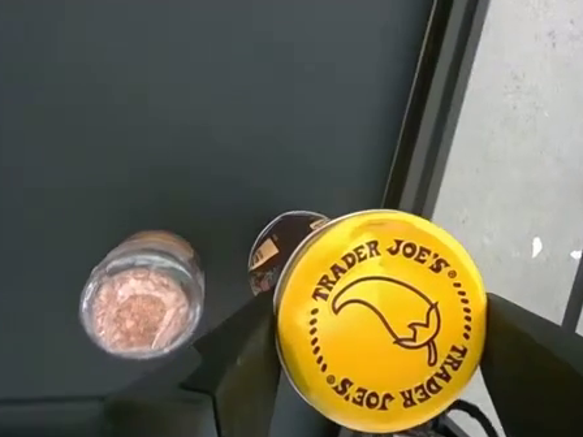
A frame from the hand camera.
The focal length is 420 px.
Q: left or right: which way must the tan-lidded jar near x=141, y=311 shift to be centred horizontally in the frame?
A: right
Q: Someone wants to drag the tan-lidded jar to the bright yellow lid. Do they drag it right or left in the picture?
A: right
Q: Is the bright yellow lid narrow enough for gripper fingers that max out at 2 cm?
A: No.
